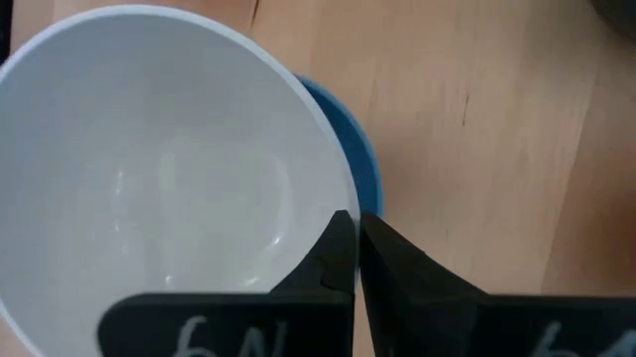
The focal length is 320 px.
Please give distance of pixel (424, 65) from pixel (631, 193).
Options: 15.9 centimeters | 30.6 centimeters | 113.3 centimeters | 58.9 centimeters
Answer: 15.9 centimeters
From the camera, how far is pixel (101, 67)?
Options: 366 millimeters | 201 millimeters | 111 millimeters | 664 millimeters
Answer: 111 millimeters
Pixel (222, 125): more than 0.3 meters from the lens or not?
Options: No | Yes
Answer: No
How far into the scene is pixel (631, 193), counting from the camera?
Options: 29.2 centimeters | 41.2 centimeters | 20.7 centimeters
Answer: 20.7 centimeters
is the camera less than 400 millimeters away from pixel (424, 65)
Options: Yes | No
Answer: Yes
